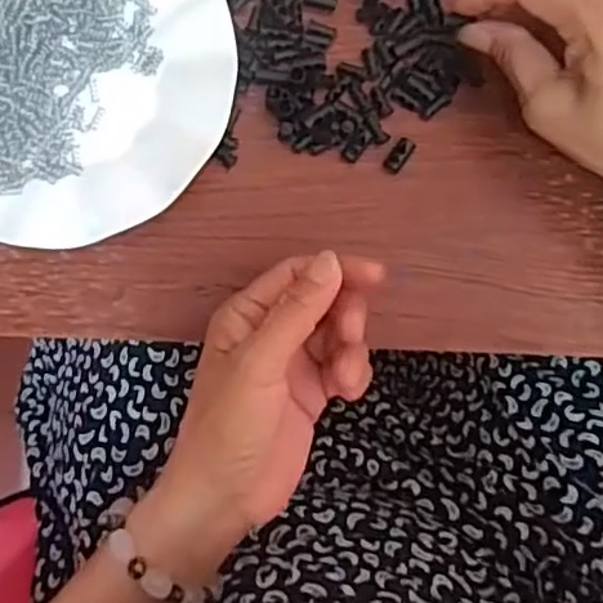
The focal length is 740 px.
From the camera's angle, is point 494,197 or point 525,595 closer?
point 494,197

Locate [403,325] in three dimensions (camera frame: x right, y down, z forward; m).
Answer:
(0.052, 0.009, 0.402)

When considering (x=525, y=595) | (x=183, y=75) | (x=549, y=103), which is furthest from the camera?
(x=525, y=595)

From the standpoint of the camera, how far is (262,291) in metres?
0.357

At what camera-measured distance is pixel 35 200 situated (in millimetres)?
373

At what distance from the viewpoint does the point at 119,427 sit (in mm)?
507

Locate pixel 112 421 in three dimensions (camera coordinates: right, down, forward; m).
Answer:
(-0.127, 0.077, 0.507)

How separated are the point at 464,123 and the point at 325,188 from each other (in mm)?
82

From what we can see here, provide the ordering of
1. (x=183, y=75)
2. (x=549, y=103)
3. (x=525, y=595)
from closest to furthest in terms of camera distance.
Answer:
(x=549, y=103) → (x=183, y=75) → (x=525, y=595)

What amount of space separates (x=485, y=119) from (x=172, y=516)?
25.3 centimetres

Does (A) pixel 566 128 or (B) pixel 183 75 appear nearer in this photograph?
(A) pixel 566 128

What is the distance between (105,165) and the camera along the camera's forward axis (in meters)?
0.382

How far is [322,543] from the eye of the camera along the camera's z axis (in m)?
0.437

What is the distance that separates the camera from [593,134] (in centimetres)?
33.8

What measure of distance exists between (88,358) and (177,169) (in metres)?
0.216

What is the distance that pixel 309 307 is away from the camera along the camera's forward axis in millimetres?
334

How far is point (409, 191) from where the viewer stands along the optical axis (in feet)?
1.308

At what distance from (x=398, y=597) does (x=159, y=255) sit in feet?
0.669

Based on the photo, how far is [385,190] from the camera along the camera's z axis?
0.400 m

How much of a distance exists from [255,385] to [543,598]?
242mm

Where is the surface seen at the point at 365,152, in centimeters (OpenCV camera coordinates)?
(3.4, -8.2, 39.7)

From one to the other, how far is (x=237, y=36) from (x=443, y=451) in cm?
30.6
